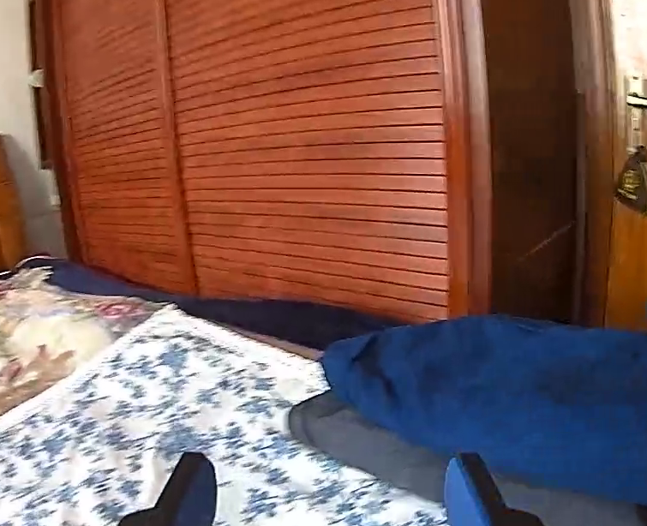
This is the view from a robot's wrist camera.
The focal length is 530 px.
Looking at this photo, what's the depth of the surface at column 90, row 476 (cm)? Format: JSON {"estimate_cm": 54.9}
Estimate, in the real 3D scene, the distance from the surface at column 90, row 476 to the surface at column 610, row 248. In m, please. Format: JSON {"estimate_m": 1.087}
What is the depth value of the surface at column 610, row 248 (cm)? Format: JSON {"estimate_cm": 105.0}
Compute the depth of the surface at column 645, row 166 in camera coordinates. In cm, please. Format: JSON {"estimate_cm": 96.4}
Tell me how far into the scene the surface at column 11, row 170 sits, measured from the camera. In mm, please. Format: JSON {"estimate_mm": 1731}
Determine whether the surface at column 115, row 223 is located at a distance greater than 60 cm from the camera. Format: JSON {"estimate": true}
